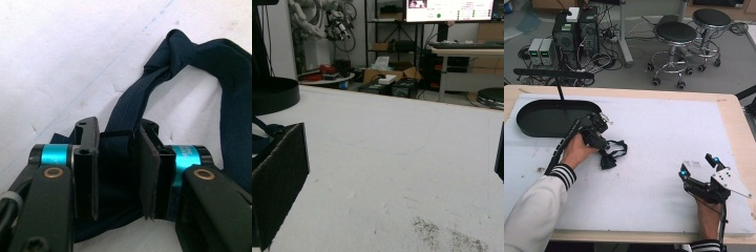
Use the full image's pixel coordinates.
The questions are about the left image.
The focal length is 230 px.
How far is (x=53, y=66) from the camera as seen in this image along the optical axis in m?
0.123

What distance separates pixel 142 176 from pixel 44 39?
0.095 m

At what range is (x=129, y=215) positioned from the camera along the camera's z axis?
0.091m

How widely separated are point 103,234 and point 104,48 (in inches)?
3.84

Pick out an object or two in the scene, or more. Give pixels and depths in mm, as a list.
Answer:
- strap [242,100]: 103 mm

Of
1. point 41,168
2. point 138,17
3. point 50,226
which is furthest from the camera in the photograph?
point 138,17

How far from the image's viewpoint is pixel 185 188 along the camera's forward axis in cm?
7.2

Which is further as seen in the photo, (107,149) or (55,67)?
(55,67)

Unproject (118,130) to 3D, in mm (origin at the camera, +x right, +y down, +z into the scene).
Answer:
(-3, 2, 90)

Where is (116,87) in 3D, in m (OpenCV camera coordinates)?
(-0.006, -0.021, 0.125)

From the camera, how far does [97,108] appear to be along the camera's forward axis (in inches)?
4.80

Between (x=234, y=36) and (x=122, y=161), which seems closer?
(x=122, y=161)

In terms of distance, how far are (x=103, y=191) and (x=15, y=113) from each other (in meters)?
0.068

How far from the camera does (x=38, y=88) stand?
12.0 cm

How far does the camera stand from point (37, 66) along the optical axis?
0.122m

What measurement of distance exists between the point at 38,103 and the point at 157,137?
0.069 meters

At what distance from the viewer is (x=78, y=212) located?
75 mm

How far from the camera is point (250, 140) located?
0.320ft
